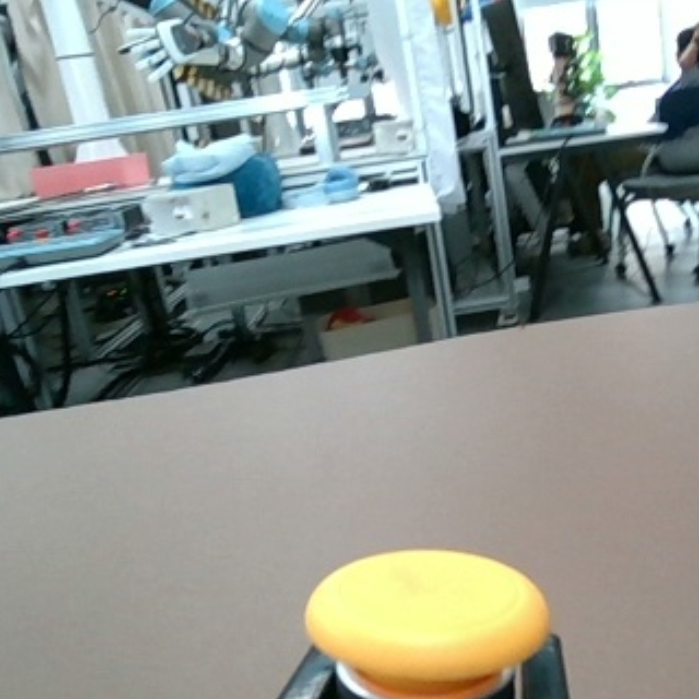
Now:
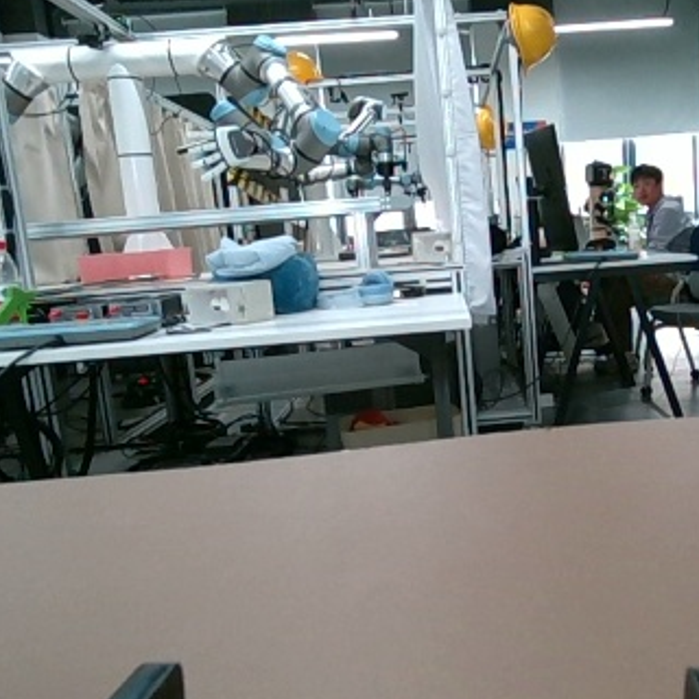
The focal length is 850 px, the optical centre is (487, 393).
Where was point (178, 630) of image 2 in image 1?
[180, 555]
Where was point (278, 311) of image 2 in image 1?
[243, 215]
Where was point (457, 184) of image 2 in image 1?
[415, 69]
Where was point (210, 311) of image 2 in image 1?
[173, 220]
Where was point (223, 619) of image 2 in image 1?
[222, 541]
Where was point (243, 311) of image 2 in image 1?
[207, 217]
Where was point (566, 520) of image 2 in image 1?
[542, 421]
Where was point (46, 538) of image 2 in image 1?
[41, 473]
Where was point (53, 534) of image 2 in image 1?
[47, 468]
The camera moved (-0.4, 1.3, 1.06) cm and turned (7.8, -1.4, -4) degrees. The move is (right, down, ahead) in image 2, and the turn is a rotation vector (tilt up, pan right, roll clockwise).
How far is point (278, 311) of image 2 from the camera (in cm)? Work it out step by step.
Match in image 1: (243, 215)
Lens distortion: small
Corrected for the turn = (243, 215) rotated by (-7.8, 1.4, 4) degrees = (279, 319)
Disparity in y = 319 - 311 = 8 px, too small to triangulate
Estimated depth ~ 203.1 cm
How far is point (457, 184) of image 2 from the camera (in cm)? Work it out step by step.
Match in image 1: (415, 69)
Lens distortion: small
Corrected for the turn = (415, 69) rotated by (-7.8, 1.4, 4) degrees = (456, 193)
Disparity in y = 193 - 184 = 9 px, too small to triangulate
Estimated depth ~ 228.9 cm
